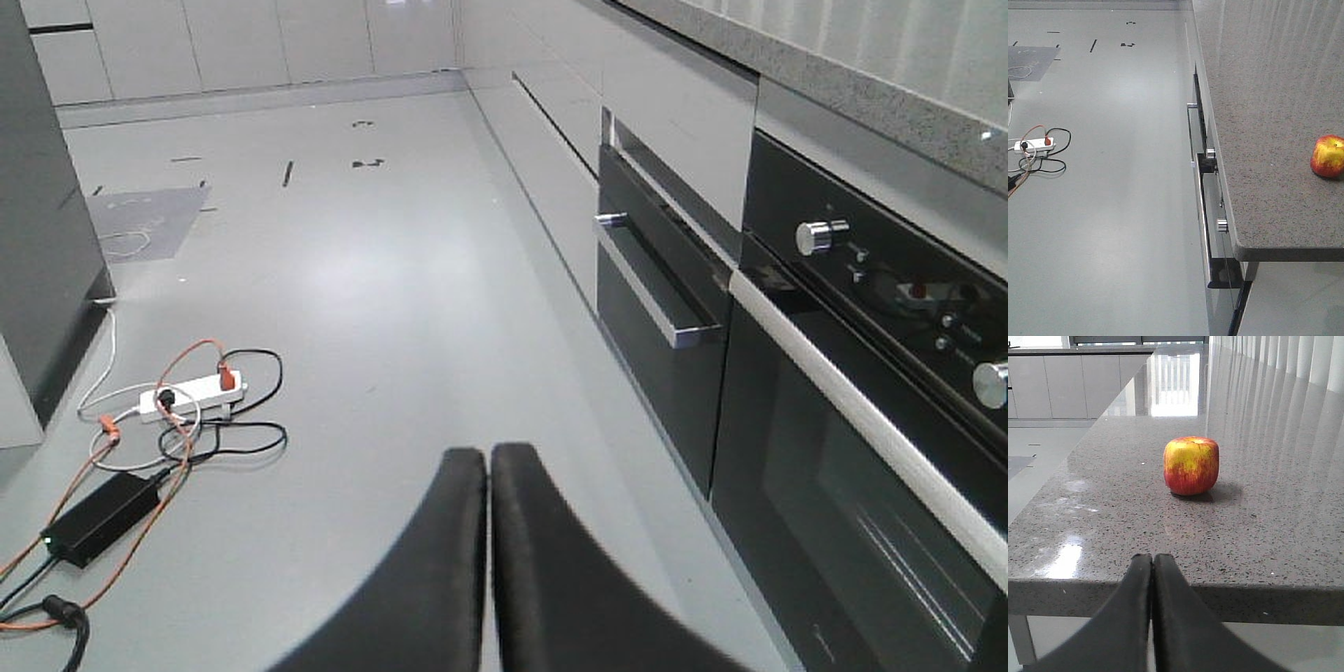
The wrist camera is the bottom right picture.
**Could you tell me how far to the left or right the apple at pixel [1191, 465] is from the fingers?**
47 millimetres right

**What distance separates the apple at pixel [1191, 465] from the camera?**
391 millimetres

